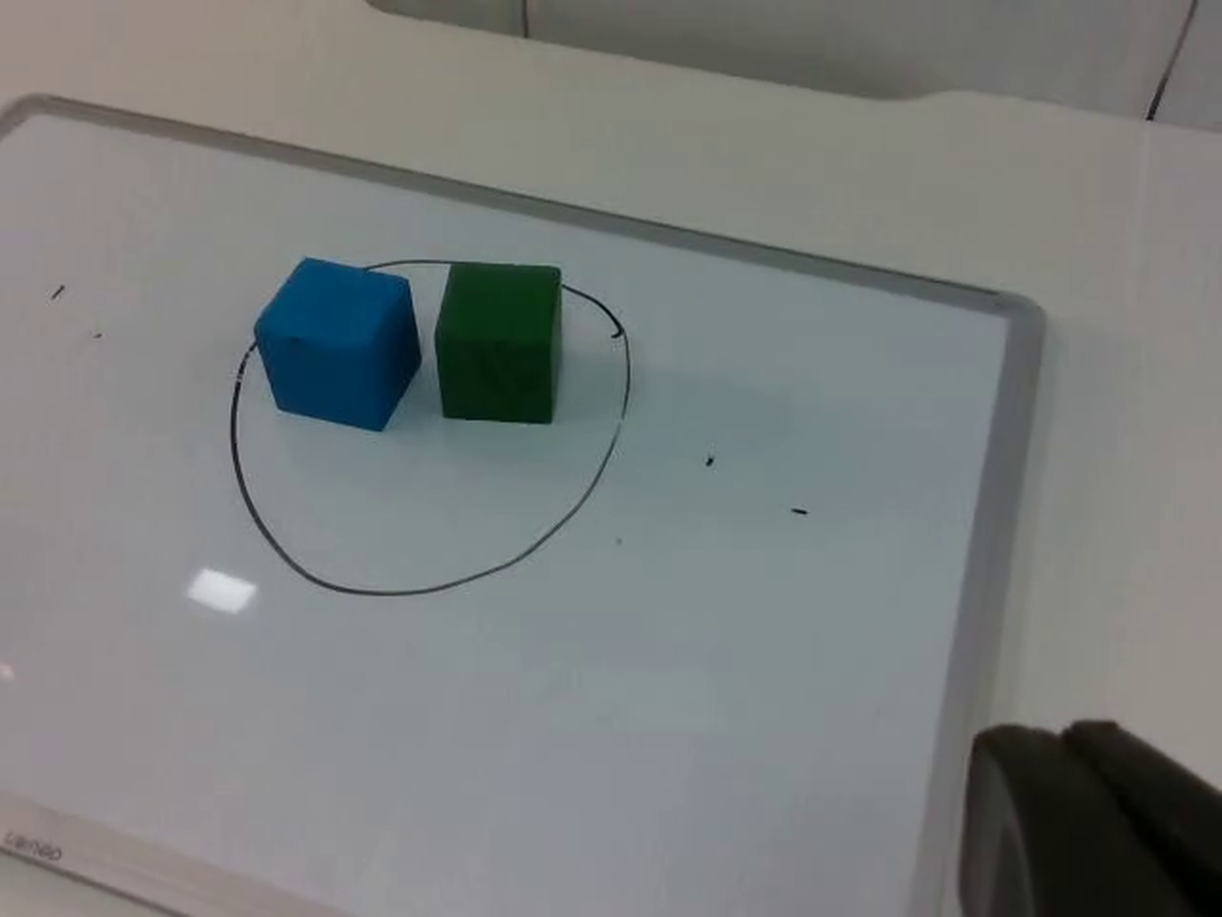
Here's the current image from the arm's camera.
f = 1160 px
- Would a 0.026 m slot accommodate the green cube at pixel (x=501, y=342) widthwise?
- no
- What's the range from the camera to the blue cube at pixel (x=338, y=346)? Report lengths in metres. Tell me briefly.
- The range from the camera to the blue cube at pixel (x=338, y=346) is 0.475 m.
